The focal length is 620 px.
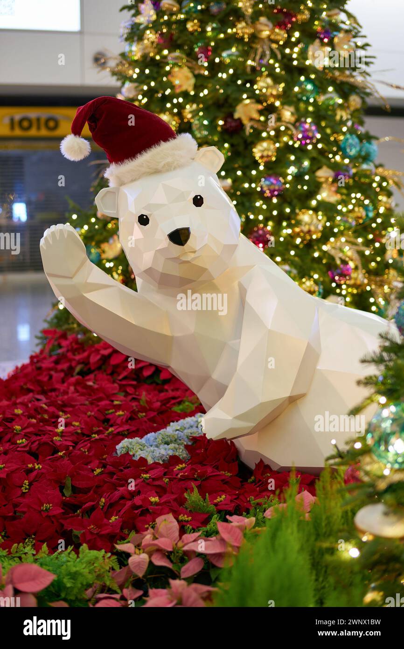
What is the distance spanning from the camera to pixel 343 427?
212 centimetres

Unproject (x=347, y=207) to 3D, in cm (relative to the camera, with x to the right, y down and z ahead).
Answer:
(98, -79, 416)

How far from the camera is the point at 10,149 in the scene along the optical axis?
1323 cm

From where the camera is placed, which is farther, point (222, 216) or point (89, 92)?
point (89, 92)

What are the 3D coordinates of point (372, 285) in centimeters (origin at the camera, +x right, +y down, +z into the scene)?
(118, -27, 428)

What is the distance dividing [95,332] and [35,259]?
480 inches

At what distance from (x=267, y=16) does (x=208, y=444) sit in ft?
9.23

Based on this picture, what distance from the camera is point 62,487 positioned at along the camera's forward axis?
7.56 feet

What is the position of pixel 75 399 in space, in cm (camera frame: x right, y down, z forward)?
(-68, 40, 332)

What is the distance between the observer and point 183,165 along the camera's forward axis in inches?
83.0

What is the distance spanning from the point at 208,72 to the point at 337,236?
1353 millimetres

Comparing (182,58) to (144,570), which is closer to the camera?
(144,570)

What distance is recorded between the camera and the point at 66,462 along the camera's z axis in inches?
93.6

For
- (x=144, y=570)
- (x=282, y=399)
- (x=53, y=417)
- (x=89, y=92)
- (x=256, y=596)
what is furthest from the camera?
(x=89, y=92)

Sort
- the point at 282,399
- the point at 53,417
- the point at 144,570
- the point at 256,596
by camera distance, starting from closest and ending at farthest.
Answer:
the point at 256,596 → the point at 144,570 → the point at 282,399 → the point at 53,417

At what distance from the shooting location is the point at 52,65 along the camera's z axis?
9.73m

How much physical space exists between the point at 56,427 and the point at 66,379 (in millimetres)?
967

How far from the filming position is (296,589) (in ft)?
4.11

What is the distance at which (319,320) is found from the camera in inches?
88.7

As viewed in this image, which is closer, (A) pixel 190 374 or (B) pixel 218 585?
(B) pixel 218 585

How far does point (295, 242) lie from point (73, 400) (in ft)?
5.77

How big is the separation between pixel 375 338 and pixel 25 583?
4.65ft

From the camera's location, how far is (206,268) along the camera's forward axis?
6.71 feet
